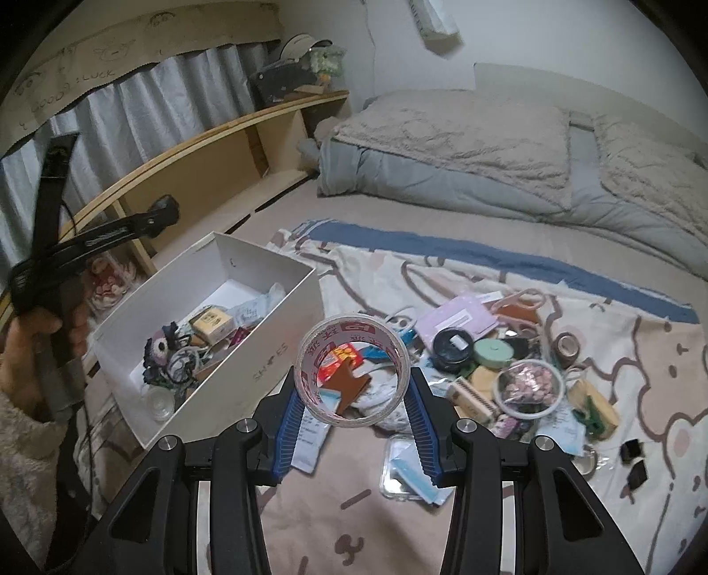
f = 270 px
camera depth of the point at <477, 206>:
23 in.
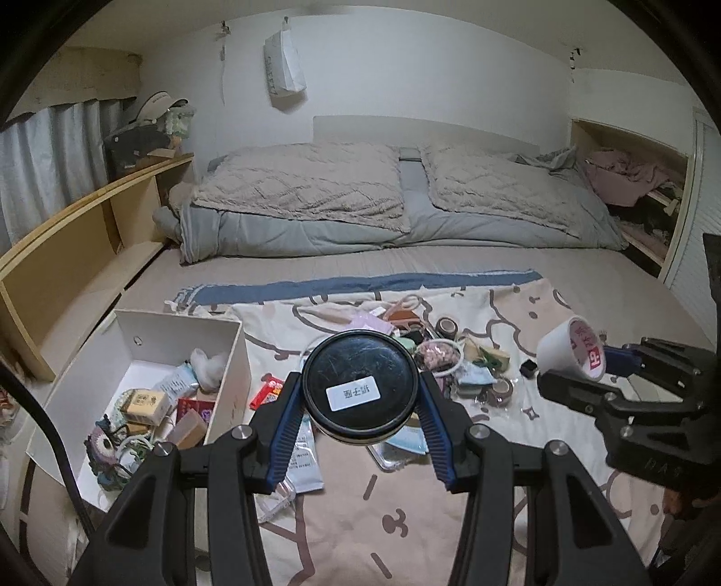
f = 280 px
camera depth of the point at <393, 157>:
41 in.
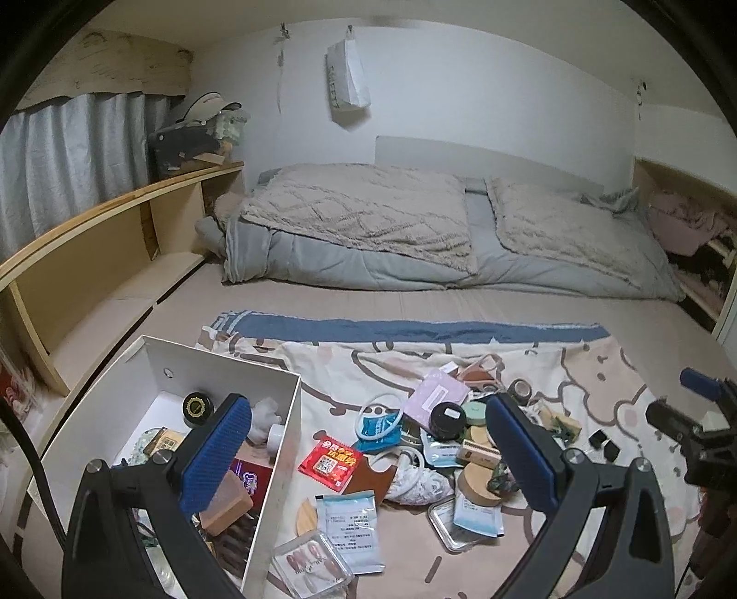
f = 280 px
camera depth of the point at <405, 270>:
30 in.
